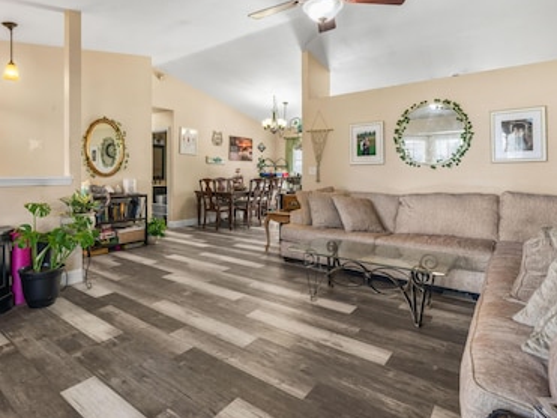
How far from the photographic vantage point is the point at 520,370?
45.5 inches

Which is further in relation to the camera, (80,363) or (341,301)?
(341,301)

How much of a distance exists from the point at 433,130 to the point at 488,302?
2562mm

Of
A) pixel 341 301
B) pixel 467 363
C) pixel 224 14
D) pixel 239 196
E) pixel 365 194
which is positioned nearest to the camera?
pixel 467 363

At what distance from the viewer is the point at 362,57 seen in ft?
15.7

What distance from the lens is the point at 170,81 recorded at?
19.1ft

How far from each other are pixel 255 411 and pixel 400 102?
3.55 meters

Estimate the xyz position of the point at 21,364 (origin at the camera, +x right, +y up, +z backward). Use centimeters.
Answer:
(-143, -84, -191)

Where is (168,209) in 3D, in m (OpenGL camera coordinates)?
(-2.08, 0.05, -6.20)

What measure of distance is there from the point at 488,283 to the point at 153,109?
569cm

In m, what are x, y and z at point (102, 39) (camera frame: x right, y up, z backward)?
(-2.23, 2.16, -3.86)

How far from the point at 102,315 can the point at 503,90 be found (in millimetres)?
4218

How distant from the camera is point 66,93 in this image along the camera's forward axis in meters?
3.06

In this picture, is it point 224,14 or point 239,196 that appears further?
point 239,196

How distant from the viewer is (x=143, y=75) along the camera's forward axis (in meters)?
4.81

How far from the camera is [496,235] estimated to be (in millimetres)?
3286

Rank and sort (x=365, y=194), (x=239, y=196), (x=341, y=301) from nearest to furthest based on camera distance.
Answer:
(x=341, y=301) < (x=365, y=194) < (x=239, y=196)

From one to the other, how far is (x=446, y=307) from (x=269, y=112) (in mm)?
6075

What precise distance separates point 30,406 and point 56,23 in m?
3.56

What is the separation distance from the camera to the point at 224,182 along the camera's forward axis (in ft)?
22.1

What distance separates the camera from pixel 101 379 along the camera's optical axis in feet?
5.91

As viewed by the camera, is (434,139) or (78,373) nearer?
(78,373)

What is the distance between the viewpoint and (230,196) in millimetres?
6074
